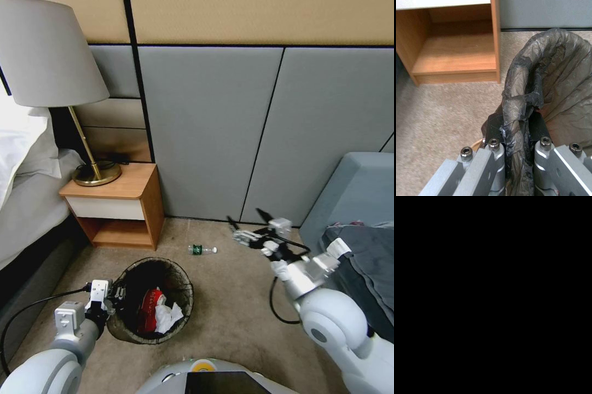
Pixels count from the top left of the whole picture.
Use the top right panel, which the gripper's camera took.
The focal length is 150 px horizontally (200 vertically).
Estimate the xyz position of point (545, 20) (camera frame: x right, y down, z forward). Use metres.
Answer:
(0.289, -0.324, 0.793)

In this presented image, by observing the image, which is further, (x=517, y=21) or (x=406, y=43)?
(x=517, y=21)

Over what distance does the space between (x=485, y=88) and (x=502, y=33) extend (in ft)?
1.07

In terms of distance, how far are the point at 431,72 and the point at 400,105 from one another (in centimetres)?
17.3

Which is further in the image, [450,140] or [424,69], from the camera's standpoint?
[424,69]

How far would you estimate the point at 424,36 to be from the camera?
0.75m

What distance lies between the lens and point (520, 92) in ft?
0.38

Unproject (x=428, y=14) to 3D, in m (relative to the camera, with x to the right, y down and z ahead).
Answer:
(-0.347, -0.332, 0.781)

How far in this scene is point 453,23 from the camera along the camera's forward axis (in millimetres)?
804

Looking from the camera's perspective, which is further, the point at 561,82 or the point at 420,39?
the point at 420,39

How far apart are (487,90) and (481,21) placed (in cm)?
32.3

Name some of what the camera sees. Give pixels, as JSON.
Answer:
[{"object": "folded liner", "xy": [581, 89]}]

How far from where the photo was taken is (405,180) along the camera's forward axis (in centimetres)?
49.3

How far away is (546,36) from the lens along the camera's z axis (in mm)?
145

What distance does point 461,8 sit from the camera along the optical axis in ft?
2.56

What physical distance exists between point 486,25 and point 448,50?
0.734 feet

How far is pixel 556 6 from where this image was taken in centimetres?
74.2

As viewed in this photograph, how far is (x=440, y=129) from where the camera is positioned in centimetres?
57.5
